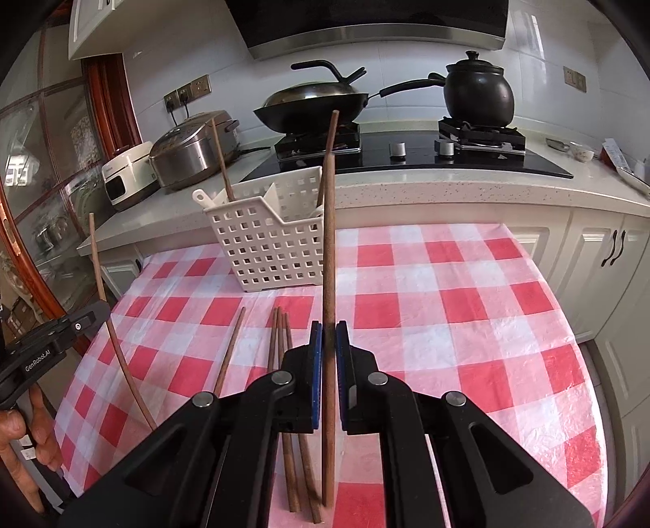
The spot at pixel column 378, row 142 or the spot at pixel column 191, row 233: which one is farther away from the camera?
spot at pixel column 378, row 142
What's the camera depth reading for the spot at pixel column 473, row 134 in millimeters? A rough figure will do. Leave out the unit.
473
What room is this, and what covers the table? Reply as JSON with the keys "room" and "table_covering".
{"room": "kitchen", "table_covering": "red, pink and white checkered tablecloth"}
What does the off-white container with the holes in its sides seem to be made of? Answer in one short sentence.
It seems to be made of plastic.
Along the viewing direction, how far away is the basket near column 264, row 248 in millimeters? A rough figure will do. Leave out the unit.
321
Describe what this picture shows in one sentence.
A black gripper holds a brown stick upright over a table with more sticks and a plastic basket, while a hand holds another gripper at the left and a stove with cookware stands behind.
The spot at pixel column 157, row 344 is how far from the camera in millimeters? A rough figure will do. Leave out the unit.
311
